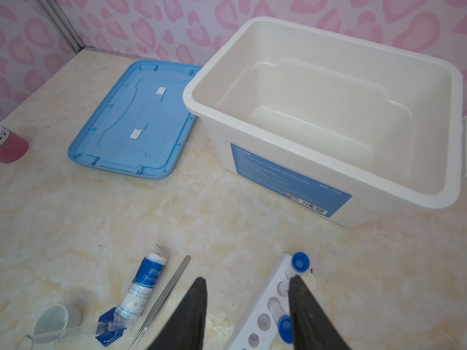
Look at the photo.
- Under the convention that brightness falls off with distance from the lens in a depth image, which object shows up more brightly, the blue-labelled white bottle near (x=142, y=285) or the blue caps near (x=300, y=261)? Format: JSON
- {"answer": "the blue caps"}
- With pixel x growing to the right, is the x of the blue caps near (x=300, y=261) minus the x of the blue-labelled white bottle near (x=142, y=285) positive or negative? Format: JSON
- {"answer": "positive"}
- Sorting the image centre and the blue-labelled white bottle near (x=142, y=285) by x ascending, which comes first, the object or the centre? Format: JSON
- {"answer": "the object"}
